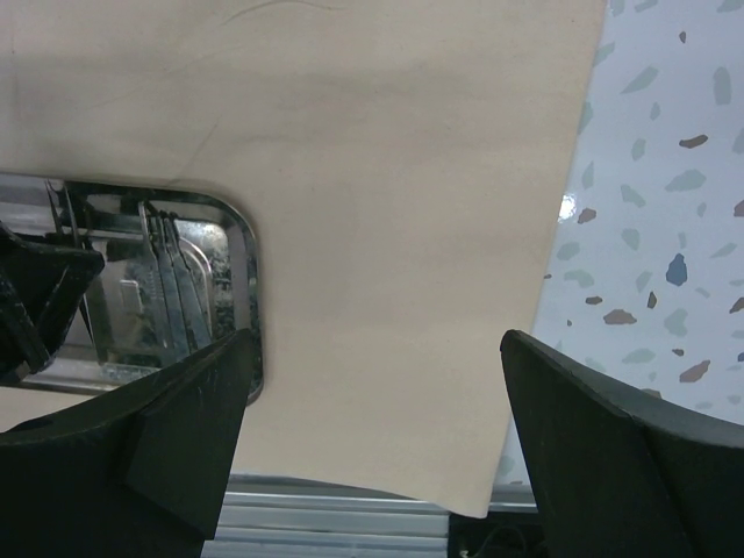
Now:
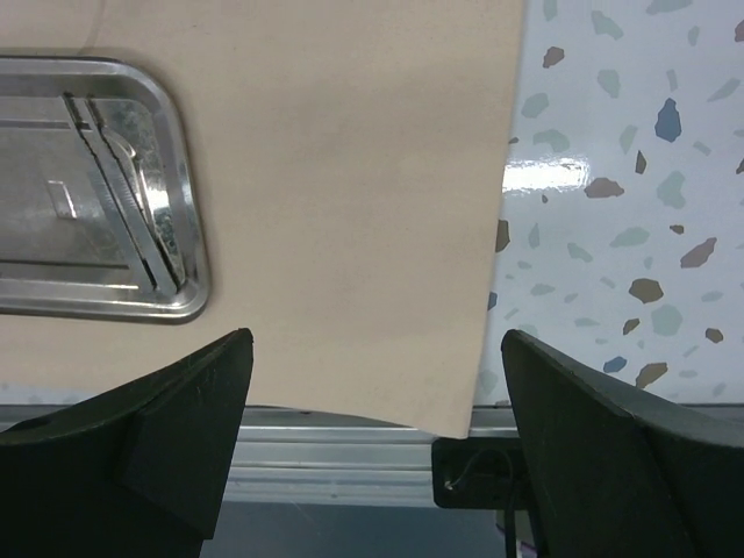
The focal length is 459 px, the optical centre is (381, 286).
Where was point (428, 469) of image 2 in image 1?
[444, 536]
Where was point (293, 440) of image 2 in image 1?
[321, 508]
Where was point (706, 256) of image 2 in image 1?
[701, 374]
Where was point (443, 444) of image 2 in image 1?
[463, 520]
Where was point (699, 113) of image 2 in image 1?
[702, 266]
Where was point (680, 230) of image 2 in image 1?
[681, 353]
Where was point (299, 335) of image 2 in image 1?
[339, 421]
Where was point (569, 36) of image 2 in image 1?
[601, 202]
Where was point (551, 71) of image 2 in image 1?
[584, 226]
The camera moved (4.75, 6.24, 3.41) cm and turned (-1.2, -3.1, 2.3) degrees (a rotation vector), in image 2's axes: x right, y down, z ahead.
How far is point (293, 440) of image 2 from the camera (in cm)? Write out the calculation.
Match in image 1: (321, 508)
Lens distortion: small
Without the rotation = (321, 508) rotated by (1.2, 3.1, -2.3) degrees = (355, 497)
Shift in x = 355 - 293 = 62 px
Pixels from centre = 355 - 381 = -26 px
Depth = (focal length * move right - pixels from centre * move ahead) / shift = (459 * 4.75 - (-26) * 3.41) / 62 = (2180.25 - (-88.66)) / 62 = 2268.91 / 62 = 36.6 cm
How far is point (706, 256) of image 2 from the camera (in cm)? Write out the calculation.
Match in image 1: (701, 374)
Lens distortion: small
Without the rotation = (701, 374) rotated by (1.2, 3.1, -2.3) degrees = (741, 354)
Shift in y = 354 - 256 = 98 px
Pixels from centre = 354 - 286 = 68 px
Depth = (focal length * move down - pixels from centre * move ahead) / shift = (459 * 6.24 - 68 * 3.41) / 98 = (2864.16 - 231.88) / 98 = 2632.28 / 98 = 26.9 cm
